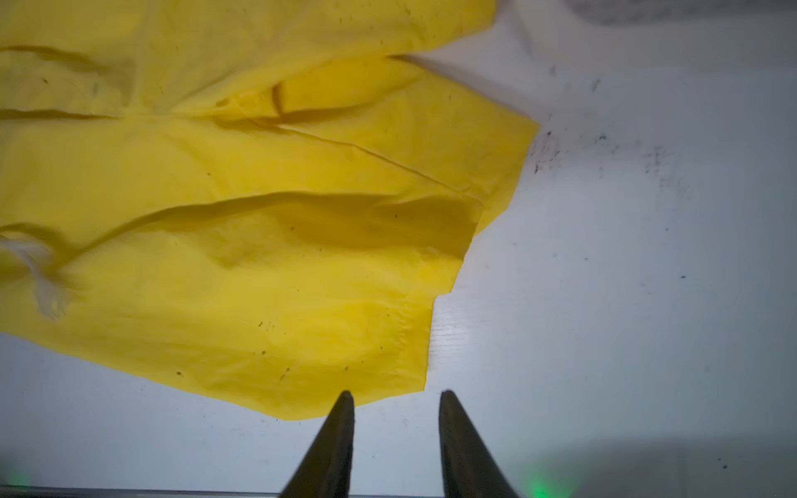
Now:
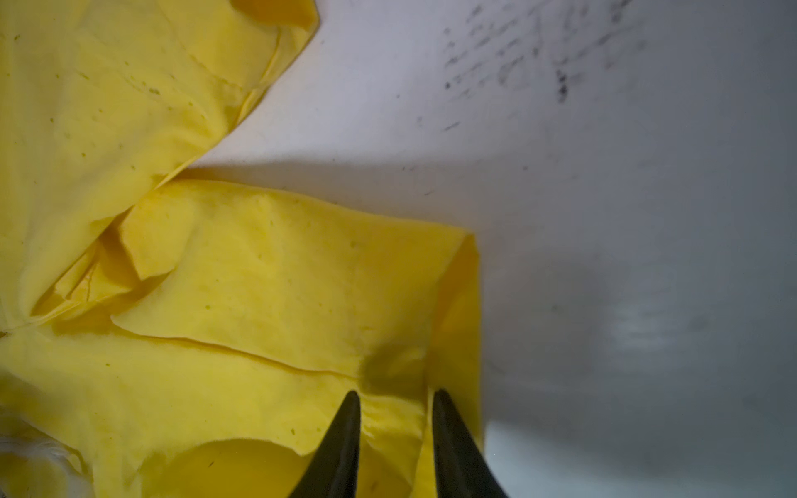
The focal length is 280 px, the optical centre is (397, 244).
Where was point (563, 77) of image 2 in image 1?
[537, 166]
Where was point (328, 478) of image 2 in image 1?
on the gripper
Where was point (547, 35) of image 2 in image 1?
[536, 151]
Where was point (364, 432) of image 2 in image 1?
[423, 287]
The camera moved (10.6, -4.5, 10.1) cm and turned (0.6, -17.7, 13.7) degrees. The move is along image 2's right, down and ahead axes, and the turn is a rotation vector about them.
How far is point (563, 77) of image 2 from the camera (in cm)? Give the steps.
Match in image 1: (537, 166)
Lens distortion: small, but non-square pixels can throw off triangulation
Estimated depth: about 6.8 cm
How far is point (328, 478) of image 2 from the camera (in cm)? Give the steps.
Match in image 1: it moves with the camera, so can't triangulate
Estimated depth: about 6.1 cm
